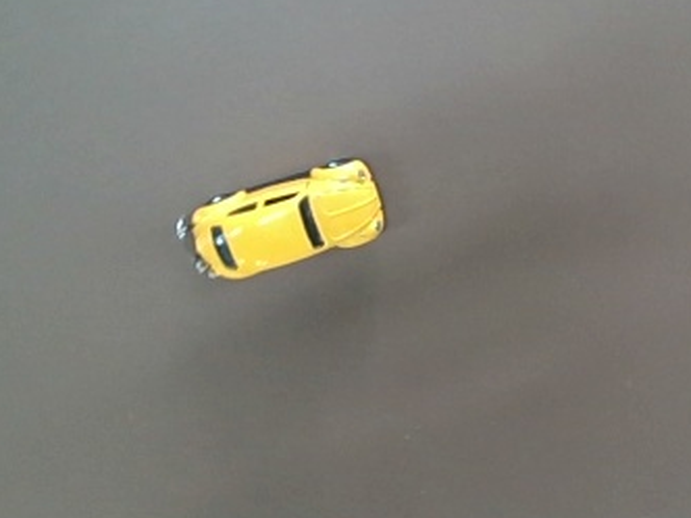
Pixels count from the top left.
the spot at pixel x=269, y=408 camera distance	518 millimeters
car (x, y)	x=286, y=219
